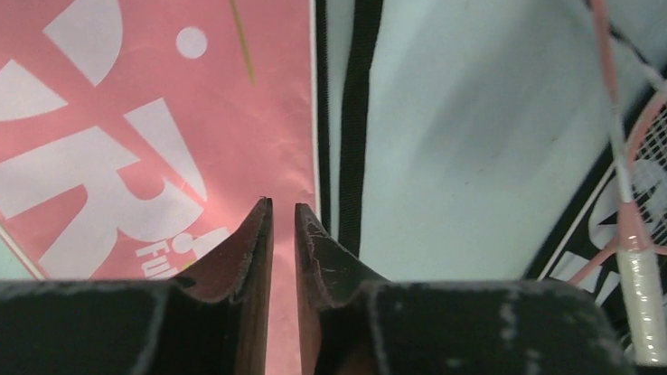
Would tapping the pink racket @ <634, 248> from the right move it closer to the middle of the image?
yes
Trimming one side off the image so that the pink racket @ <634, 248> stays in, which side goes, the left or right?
left
